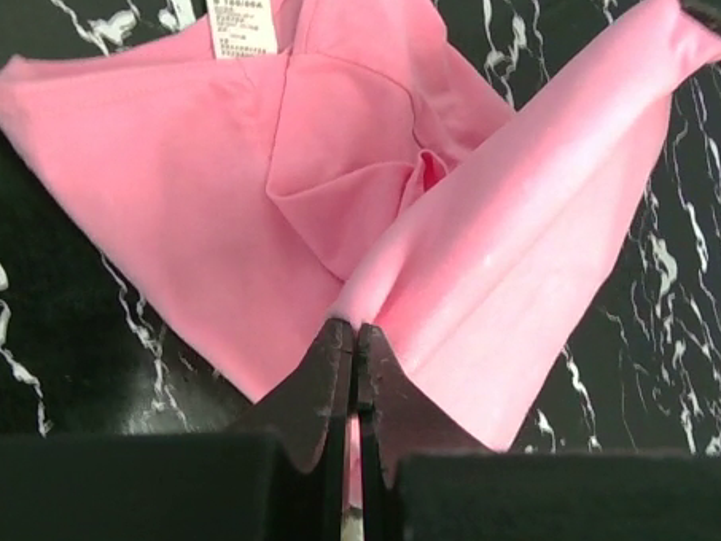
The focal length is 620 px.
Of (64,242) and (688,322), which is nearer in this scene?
(64,242)

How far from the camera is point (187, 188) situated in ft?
0.858

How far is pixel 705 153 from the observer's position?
0.491 metres

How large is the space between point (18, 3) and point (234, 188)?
0.354 feet

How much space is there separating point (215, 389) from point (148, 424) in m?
0.029

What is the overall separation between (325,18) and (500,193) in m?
0.148

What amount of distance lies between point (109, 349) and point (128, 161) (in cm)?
7.5

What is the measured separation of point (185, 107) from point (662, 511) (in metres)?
0.261

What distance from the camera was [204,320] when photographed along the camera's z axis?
25.4 centimetres

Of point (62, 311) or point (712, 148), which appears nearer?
point (62, 311)

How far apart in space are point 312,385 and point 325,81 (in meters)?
0.224

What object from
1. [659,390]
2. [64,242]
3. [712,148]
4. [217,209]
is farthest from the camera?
[712,148]

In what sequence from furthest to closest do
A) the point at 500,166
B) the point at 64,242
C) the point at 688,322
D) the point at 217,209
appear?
the point at 688,322, the point at 217,209, the point at 64,242, the point at 500,166

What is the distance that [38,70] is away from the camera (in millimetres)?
235

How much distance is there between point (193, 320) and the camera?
251mm

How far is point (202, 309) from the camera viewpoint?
10.09 inches

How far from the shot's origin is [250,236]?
0.273m

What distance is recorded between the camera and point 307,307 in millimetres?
278

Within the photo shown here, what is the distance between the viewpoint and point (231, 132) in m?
0.275

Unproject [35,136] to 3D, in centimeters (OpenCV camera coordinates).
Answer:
(-11.9, -5.0, 22.7)

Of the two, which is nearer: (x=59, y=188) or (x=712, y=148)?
(x=59, y=188)

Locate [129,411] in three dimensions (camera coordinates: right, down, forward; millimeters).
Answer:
(-88, 54, 238)

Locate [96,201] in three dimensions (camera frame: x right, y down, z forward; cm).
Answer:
(-10.1, -2.7, 23.8)
